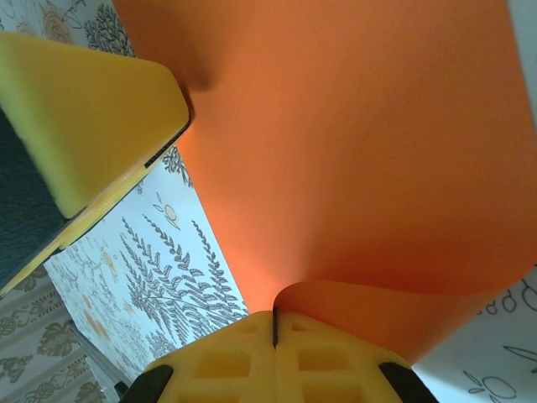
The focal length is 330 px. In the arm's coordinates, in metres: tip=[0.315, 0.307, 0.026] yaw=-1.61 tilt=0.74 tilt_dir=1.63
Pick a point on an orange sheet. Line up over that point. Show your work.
Orange sheet: at (358, 147)
Going straight down, the gripper lands at: (304, 298)
Gap right in the image ≈ 0.012 m
Gap up in the image ≈ 0.053 m
Image right, in the arm's axes = (cos(yaw), sin(yaw)) = (cos(-1.61), sin(-1.61)) = (-0.039, -0.999)
Image up, in the arm's axes = (-sin(yaw), cos(yaw)) = (0.999, -0.039)
Move = gap right × image right + gap up × image up = 0.012 × (-0.039, -0.999) + 0.053 × (0.999, -0.039) = (0.052, -0.014) m
New position = tip + move = (0.315, 0.307) + (0.052, -0.014) = (0.367, 0.293) m
Distance to move = √(0.052² + (-0.014)²) = 0.054 m
Already lined up (within 0.02 m)? 0.054 ≥ 0.02, so no
